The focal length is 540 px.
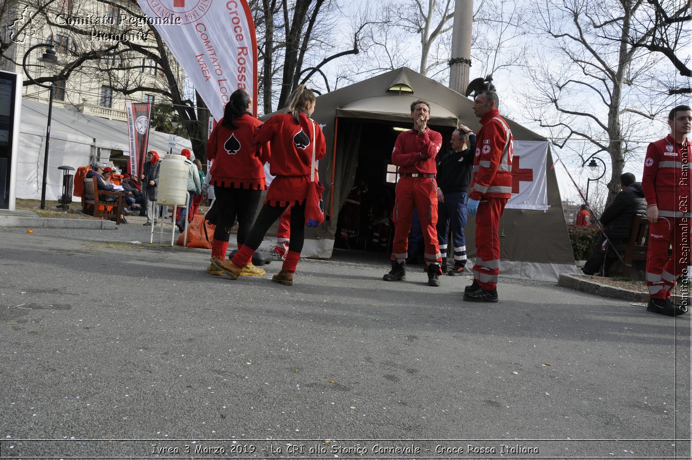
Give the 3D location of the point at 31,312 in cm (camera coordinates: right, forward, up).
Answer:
(-200, 343, -52)

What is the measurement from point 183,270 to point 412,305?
2554 mm

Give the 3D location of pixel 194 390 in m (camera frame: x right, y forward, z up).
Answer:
(-0.68, 2.42, -0.72)

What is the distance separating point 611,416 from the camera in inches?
104

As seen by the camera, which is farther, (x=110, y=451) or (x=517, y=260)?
(x=517, y=260)

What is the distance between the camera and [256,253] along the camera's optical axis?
703 centimetres

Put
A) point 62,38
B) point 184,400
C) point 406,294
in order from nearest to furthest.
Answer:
point 184,400 → point 406,294 → point 62,38

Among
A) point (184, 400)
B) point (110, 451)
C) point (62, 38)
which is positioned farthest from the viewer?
point (62, 38)

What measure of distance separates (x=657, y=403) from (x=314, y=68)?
21873 millimetres

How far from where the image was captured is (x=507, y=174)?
5664 mm

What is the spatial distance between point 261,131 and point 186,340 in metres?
2.75

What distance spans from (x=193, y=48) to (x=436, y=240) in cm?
426

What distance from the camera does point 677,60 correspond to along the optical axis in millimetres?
13078

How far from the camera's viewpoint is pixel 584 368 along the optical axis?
342cm

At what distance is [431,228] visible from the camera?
654 cm

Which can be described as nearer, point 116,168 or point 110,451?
point 110,451

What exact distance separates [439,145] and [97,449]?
5371 mm

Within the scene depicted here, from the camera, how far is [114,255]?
6523 mm

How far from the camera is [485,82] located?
9.66 metres

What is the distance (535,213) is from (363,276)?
362 centimetres

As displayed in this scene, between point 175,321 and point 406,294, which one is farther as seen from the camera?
point 406,294

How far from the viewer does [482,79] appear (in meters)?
10.3

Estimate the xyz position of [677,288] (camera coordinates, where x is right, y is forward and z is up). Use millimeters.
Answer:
(4515, 7336, -800)
